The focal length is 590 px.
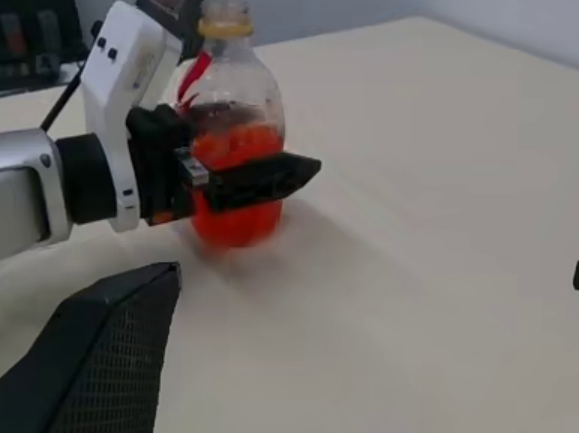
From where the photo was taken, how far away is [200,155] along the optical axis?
1.094ft

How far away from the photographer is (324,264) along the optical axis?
0.378 metres

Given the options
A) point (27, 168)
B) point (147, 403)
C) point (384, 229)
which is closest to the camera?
point (147, 403)

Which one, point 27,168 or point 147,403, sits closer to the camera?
point 147,403

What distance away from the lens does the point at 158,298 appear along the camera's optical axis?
91 mm

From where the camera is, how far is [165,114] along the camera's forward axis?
32.4cm

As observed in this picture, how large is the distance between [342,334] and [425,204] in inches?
5.86

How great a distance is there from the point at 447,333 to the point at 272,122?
0.519 ft

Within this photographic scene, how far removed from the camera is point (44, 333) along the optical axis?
0.073 m

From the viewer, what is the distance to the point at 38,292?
14.03 inches

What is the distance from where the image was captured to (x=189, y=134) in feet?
1.076

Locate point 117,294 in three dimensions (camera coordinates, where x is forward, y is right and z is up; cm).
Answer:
(8.1, -2.3, -1.1)

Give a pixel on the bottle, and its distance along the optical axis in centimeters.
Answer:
(233, 140), 33.8 centimeters

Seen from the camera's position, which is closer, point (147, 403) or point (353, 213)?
point (147, 403)

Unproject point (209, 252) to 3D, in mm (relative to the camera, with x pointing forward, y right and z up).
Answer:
(391, -52, -24)

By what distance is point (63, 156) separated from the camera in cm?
30.7

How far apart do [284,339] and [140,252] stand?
0.411 ft

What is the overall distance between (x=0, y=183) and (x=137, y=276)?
0.739ft
